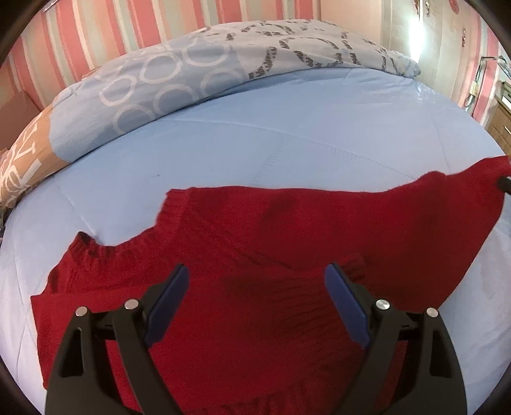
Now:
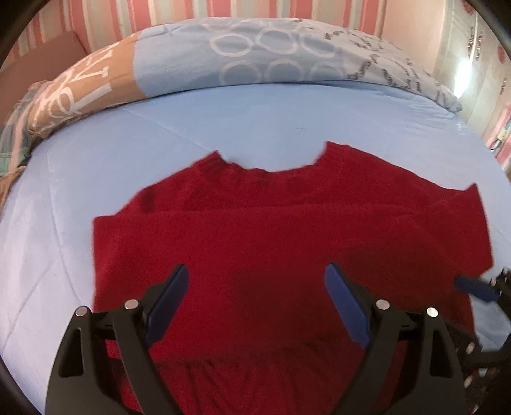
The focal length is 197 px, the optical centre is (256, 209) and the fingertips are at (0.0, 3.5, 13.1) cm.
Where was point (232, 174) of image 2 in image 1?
[87, 255]
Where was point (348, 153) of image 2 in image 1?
[187, 200]
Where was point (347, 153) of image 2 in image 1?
[185, 201]
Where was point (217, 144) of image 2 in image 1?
[92, 217]
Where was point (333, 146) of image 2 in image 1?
[172, 197]
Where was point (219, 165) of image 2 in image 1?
[81, 247]
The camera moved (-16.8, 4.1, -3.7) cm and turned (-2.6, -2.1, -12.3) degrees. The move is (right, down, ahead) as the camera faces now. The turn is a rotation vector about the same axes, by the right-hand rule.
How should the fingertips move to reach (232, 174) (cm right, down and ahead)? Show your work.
Match in image 1: (87, 255)
Lens distortion: too large to triangulate
Depth by eye: about 20.6 cm
Right of the camera = (x - centre x) * depth / focal length = (232 - 256) * 20.6 / 197 = -2.5 cm
Down from the camera = (y - centre y) * depth / focal length = (174 - 209) * 20.6 / 197 = -3.7 cm
From the fingertips = (right, down, depth) - fingertips = (-2.5, -3.7, 20.6) - (0.0, 3.5, 13.1) = (-2.5, -7.2, 7.5) cm
Would closing now pinch that exact spot? no
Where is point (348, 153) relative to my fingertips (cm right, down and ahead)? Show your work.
Match in image 1: (187, 200)
Lens distortion: too large to triangulate
Depth by eye: about 21.8 cm
Right of the camera: about 11.5 cm
Down from the camera: about -7.0 cm
From the fingertips = (right, down, depth) - fingertips = (11.5, -7.0, 21.8) - (0.0, 3.5, 13.1) = (11.5, -10.5, 8.7) cm
Would closing now pinch that exact spot? no
